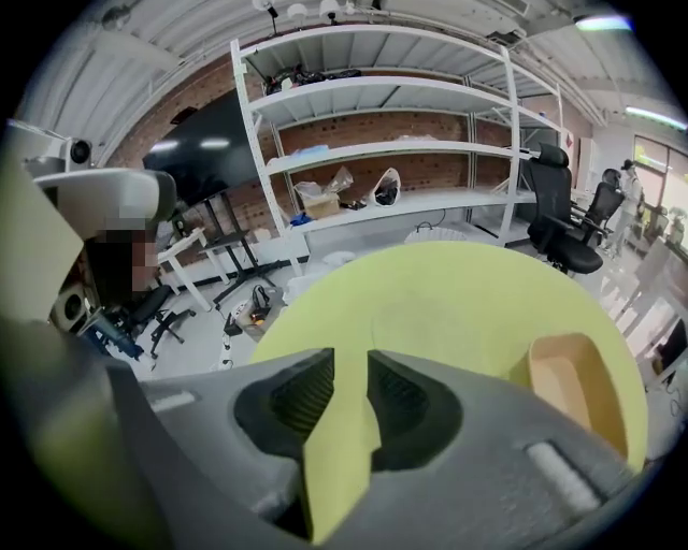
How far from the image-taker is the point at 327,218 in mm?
1088

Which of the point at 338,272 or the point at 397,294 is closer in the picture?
the point at 397,294

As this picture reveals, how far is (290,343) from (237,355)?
1.191 metres

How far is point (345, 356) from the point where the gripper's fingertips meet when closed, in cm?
10.8

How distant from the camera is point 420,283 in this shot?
0.914ft

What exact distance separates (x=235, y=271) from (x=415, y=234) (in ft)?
7.087

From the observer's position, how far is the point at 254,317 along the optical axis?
1.067 m

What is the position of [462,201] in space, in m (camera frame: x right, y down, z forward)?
(0.912, -0.564, 1.083)

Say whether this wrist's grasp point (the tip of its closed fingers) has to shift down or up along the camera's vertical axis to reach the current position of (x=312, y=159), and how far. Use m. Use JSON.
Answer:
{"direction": "up", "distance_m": 0.720}

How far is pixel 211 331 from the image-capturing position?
4.028 ft

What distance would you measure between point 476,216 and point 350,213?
185.3cm

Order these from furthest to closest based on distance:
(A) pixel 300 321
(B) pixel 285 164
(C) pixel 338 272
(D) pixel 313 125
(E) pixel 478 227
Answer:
1. (E) pixel 478 227
2. (D) pixel 313 125
3. (B) pixel 285 164
4. (C) pixel 338 272
5. (A) pixel 300 321

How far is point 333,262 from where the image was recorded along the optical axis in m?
1.330

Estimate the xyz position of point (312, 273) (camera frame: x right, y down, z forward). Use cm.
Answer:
(-30.2, 1.2, 134.7)

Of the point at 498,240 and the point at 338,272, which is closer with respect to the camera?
the point at 338,272

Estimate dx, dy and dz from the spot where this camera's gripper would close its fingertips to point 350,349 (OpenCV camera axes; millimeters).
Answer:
(11, 51, 98)

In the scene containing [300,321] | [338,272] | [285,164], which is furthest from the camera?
[285,164]

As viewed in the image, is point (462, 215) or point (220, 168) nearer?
point (220, 168)

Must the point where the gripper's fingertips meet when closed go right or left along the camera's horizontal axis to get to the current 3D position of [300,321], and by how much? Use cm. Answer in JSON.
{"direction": "left", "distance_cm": 7.0}

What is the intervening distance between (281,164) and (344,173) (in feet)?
1.405

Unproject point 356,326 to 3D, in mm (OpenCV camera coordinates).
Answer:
(12, 80, 233)

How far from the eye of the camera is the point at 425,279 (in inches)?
11.12

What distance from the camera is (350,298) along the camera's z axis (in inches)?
10.95

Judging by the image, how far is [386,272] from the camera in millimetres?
315

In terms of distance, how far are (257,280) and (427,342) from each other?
6.348ft

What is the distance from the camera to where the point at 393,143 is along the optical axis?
81.8cm

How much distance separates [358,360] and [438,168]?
204.5cm
